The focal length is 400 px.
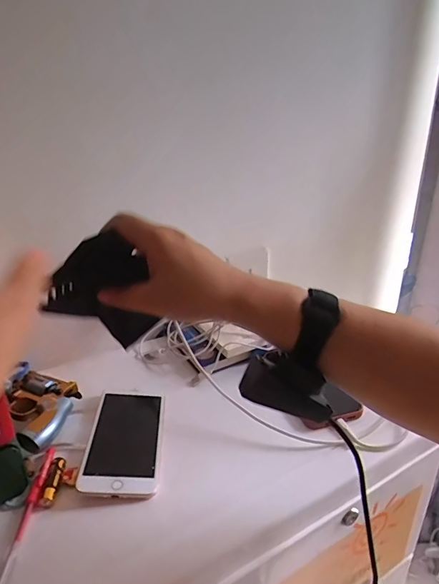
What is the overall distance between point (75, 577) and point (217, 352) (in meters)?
0.30

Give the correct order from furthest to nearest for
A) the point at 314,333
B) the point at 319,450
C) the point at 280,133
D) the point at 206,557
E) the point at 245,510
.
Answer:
the point at 280,133 > the point at 319,450 > the point at 245,510 > the point at 206,557 > the point at 314,333

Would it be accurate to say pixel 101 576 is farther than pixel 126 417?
No

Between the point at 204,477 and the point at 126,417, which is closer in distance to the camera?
the point at 204,477

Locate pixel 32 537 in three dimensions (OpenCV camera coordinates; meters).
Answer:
(-0.158, 0.207, 0.338)

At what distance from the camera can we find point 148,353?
590 mm

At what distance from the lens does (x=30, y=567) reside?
31.9 cm

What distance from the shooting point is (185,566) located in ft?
1.11

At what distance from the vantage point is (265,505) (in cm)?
38.3

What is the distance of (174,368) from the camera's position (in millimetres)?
569

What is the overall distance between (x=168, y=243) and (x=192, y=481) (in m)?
0.25

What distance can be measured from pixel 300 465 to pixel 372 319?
0.649 ft

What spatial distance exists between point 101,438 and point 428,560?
1546 mm

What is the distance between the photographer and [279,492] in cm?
39.3

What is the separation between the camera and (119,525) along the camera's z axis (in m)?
0.35

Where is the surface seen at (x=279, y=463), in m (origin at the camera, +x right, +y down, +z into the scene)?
(0.063, 0.180, 0.418)

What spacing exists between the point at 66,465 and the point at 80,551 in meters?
0.10

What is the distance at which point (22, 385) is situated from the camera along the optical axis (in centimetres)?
50.4

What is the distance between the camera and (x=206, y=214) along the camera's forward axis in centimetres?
168.3

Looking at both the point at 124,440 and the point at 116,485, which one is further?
the point at 124,440

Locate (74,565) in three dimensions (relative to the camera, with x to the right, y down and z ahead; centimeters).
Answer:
(-11.8, 22.2, 32.4)

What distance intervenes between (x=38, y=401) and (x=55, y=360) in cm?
11.6

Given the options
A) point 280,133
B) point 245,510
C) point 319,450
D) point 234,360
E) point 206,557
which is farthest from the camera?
point 280,133
